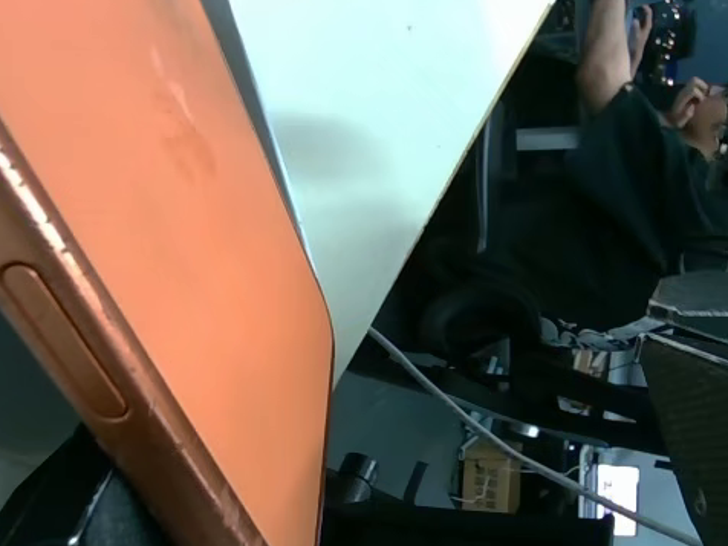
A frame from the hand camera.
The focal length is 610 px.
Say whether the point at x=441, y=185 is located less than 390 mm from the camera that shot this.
Yes
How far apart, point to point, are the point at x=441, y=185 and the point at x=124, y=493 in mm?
Around 255 mm
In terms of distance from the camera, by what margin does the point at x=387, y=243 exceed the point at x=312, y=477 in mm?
Around 162 mm
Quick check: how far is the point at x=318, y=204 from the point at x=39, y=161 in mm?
Around 158 mm
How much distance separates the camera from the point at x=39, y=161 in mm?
Around 51 mm
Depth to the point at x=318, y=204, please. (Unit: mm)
Around 207 mm
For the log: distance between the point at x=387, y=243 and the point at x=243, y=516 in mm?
Around 193 mm
